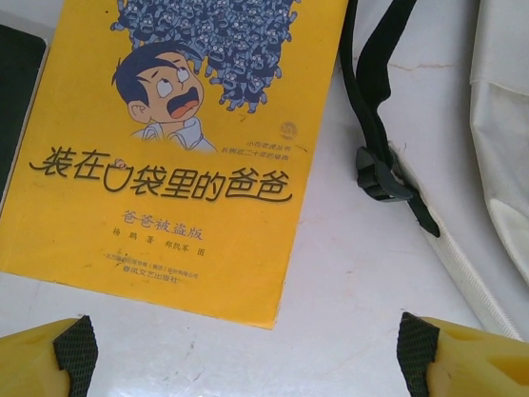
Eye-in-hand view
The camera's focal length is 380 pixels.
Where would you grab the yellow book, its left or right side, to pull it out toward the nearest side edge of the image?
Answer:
left
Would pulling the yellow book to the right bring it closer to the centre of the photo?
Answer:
yes
